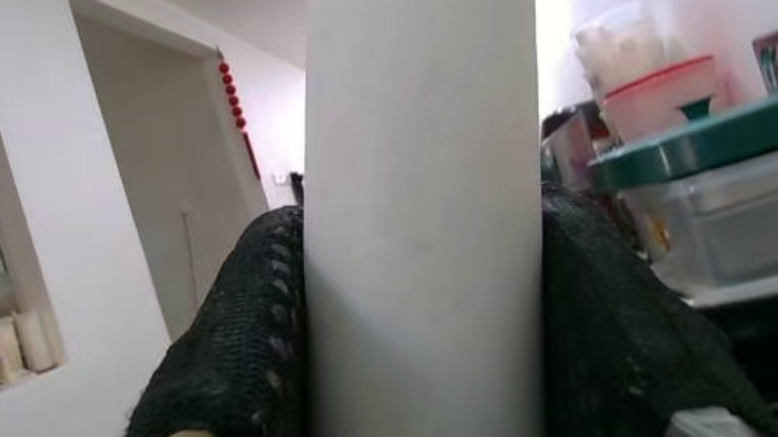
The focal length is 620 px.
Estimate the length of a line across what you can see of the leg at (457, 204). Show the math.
Actual size ~ 2.9 cm
Endpoints: (308, 207), (539, 203)
Size in the image = sqrt((539 - 308)**2 + (207 - 203)**2) = 231 px
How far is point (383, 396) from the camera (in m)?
0.071
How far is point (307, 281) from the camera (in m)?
0.078
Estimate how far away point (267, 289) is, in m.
0.070
